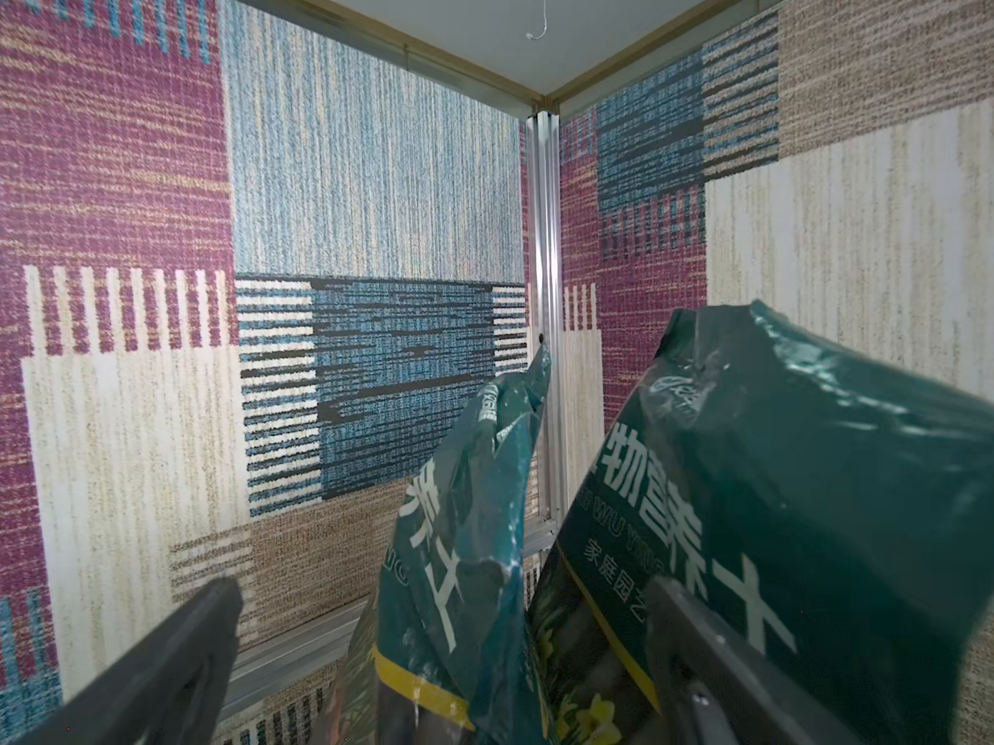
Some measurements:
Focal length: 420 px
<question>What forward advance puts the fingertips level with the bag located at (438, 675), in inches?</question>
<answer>1.5</answer>
